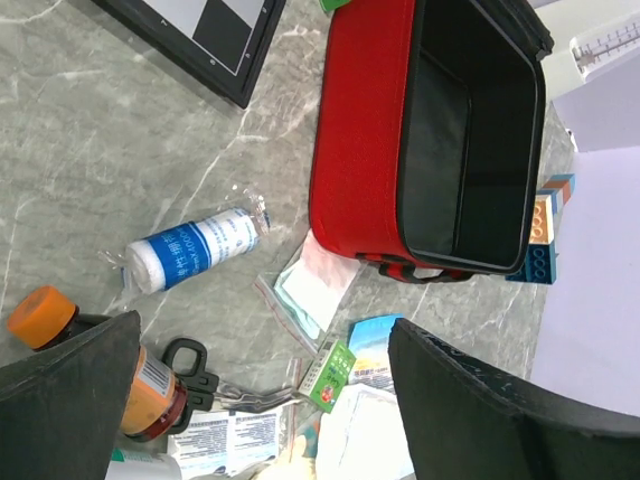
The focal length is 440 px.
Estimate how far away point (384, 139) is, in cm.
30.6
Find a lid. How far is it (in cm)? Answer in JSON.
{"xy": [47, 310], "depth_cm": 20.8}
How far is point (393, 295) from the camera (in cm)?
45.6
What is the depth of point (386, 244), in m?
0.321
